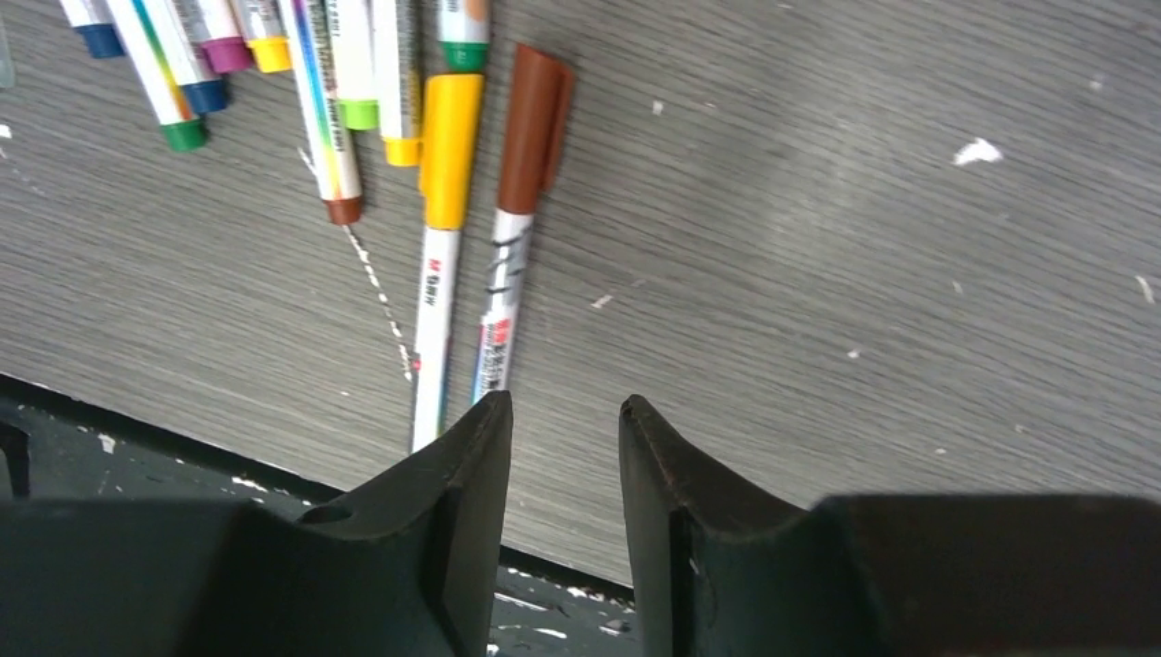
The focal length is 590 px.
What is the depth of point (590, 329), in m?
0.186
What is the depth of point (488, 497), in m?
0.106
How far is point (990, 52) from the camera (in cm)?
14.0
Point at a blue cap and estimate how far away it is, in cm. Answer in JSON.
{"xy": [99, 34], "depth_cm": 15.1}
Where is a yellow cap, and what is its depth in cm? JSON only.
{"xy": [457, 88], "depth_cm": 14.7}
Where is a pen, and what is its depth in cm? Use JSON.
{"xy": [542, 75], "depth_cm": 14.4}
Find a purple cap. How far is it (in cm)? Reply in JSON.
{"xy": [227, 54], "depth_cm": 15.1}
